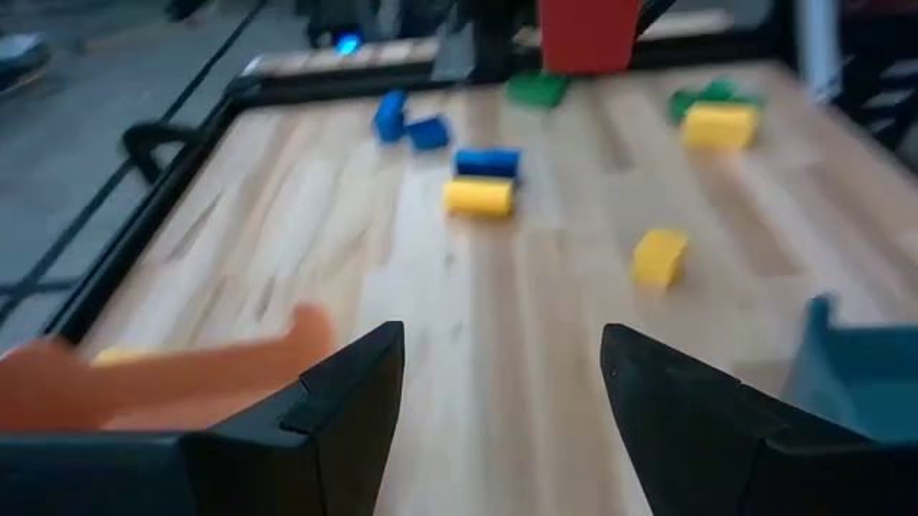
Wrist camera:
If the yellow block at (x=654, y=260) were pulled directly toward the blue brick at (x=428, y=134), would it move to the right or left in the image?

left

If this image had been mistakenly mirrored left-to-right, on which side of the yellow block at (x=654, y=260) would the yellow cylinder at (x=479, y=195) appear, left or right?

right

With view-space z negative in front of the camera, would the yellow block at (x=654, y=260) or the blue brick at (x=428, y=134) have a z of greater magnitude? Answer the yellow block at (x=654, y=260) or the blue brick at (x=428, y=134).

the blue brick

